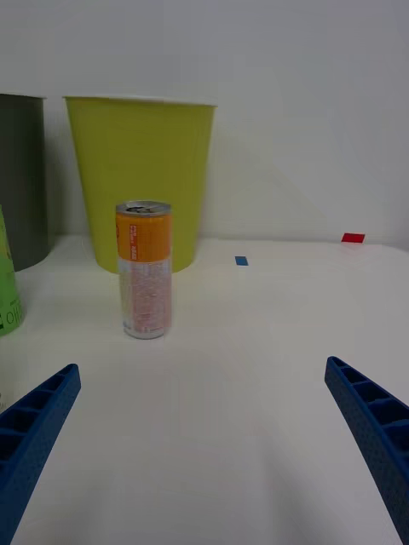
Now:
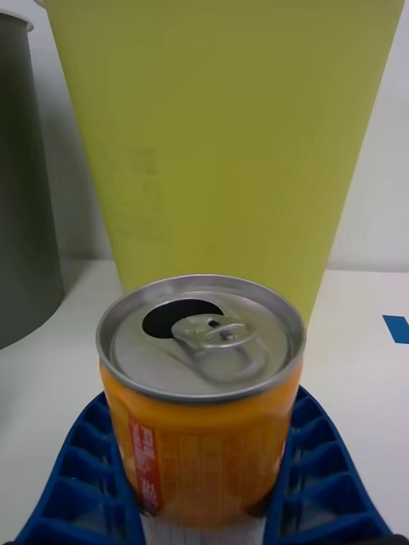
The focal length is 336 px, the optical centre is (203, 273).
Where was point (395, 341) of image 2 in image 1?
[237, 264]
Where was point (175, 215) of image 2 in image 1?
[122, 189]
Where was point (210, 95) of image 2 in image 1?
[136, 142]
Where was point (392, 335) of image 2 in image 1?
[236, 263]
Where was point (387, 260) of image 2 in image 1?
[245, 233]
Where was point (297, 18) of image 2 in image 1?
[166, 118]
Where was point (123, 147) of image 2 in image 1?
[100, 160]
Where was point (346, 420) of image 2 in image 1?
[204, 287]
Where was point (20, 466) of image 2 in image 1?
[48, 304]
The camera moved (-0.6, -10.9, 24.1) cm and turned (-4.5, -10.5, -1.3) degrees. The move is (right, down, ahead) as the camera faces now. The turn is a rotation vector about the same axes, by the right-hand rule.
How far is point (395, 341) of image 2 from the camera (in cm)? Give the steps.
Match in image 1: (237, 264)
Lens distortion: small
With the camera's turn undone = (237, 264) rotated by (4.5, 10.5, 1.3) degrees = (302, 238)
Disparity in y = 238 - 341 = -103 px
Pixels from centre = 238 - 273 = -35 px
Depth = (focal length × move down - pixels from centre × move ahead) / disparity = (336 × (-10.9) - (-35) × 24.1) / (-103) = (-3662.4 - (-843.5)) / (-103) = -2818.9 / (-103) = 27.4 cm
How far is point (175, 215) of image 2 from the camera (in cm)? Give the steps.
Match in image 1: (122, 189)
Lens distortion: small
With the camera's turn undone = (122, 189) rotated by (4.5, 10.5, 1.3) degrees = (186, 162)
Disparity in y = 162 - 215 = -53 px
Pixels from centre = 162 - 273 = -111 px
Depth = (focal length × move down - pixels from centre × move ahead) / disparity = (336 × (-10.9) - (-111) × 24.1) / (-53) = (-3662.4 - (-2675.1)) / (-53) = -987.3 / (-53) = 18.6 cm
